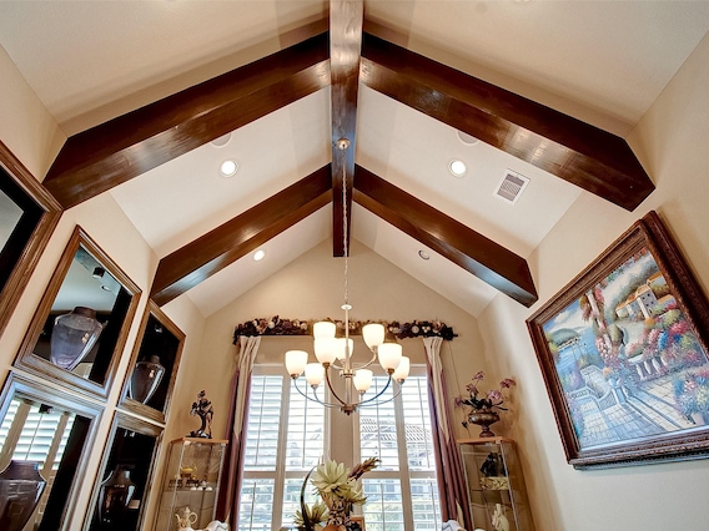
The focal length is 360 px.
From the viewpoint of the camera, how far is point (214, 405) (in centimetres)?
413

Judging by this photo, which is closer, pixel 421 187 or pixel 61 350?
pixel 61 350

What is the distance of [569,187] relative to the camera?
2703mm

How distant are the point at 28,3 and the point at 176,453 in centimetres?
372

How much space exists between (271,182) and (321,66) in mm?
1271

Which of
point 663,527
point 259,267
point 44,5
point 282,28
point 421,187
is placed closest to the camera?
point 44,5

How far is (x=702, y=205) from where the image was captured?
1.80 metres

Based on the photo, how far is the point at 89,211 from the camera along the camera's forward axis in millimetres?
2373

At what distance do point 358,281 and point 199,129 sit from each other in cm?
304

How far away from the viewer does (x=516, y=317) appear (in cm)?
376

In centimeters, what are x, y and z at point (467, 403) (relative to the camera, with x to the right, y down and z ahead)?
(118, 145, 387)

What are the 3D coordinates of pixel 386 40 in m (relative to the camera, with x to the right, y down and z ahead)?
(0.22, -1.63, 2.65)

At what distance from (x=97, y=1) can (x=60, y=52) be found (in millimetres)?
330

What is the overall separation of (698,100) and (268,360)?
4.20 meters

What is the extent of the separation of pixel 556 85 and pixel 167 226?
3117 mm

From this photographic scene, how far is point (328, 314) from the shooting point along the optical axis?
472 centimetres

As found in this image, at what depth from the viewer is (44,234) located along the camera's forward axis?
1.98 meters

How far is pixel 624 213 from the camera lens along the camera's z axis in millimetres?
2319

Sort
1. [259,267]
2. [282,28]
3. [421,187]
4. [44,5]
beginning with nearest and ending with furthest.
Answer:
1. [44,5]
2. [282,28]
3. [421,187]
4. [259,267]

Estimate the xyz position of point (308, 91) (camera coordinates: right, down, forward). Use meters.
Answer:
(-0.35, -1.32, 2.75)

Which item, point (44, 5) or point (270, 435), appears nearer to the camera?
point (44, 5)

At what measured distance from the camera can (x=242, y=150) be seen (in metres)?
3.04

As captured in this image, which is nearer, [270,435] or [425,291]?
[270,435]
